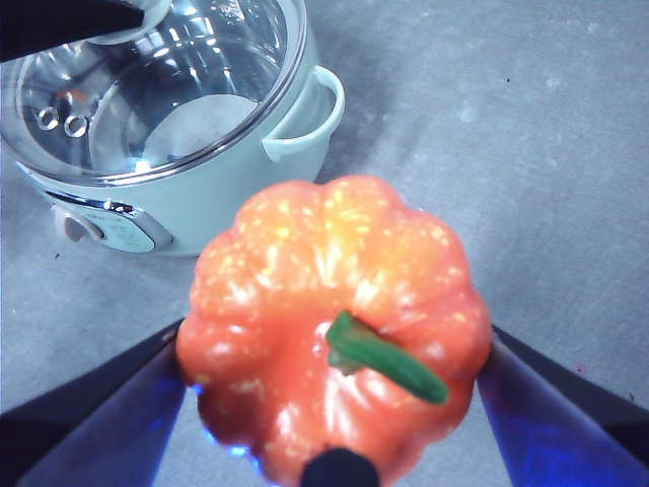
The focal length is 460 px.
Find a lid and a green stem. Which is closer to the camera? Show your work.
Lid: pixel (127, 107), depth ≈ 43.0 cm
Green stem: pixel (357, 347), depth ≈ 8.4 cm
Comparison: 8.4 < 43.0
Closer: green stem
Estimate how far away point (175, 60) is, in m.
0.431
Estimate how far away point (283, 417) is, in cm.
7.9
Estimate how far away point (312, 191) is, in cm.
10.8
